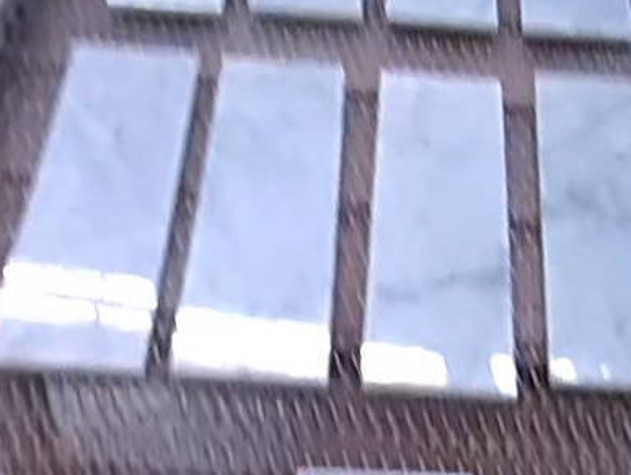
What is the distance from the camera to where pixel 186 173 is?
84.9 centimetres

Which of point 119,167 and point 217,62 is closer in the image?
point 119,167

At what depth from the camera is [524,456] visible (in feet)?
2.304

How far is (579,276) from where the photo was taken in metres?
0.788

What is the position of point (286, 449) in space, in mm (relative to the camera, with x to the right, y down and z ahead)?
(-19, 139, 697)

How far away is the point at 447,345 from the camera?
0.745m

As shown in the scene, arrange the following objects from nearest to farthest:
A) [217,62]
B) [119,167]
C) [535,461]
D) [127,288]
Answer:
1. [535,461]
2. [127,288]
3. [119,167]
4. [217,62]

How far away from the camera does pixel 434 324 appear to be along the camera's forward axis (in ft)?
2.477

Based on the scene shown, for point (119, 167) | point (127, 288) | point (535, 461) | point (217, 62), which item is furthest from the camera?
point (217, 62)

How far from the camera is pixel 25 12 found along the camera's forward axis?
989mm

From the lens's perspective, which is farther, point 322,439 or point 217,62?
point 217,62

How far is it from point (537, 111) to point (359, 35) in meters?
0.186

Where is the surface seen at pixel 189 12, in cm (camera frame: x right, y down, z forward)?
(-11.8, -21.2, 99.8)

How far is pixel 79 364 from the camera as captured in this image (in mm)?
729

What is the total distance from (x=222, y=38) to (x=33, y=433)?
1.365 feet

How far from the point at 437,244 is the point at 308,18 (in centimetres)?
31.2

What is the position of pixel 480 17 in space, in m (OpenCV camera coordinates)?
(0.161, -0.216, 1.017)

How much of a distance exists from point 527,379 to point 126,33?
0.490m

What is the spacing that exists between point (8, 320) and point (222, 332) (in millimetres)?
148

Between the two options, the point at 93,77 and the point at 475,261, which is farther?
the point at 93,77

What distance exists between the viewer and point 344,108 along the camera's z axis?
2.971 feet

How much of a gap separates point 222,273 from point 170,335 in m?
0.063

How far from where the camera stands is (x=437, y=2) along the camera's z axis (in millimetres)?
1026
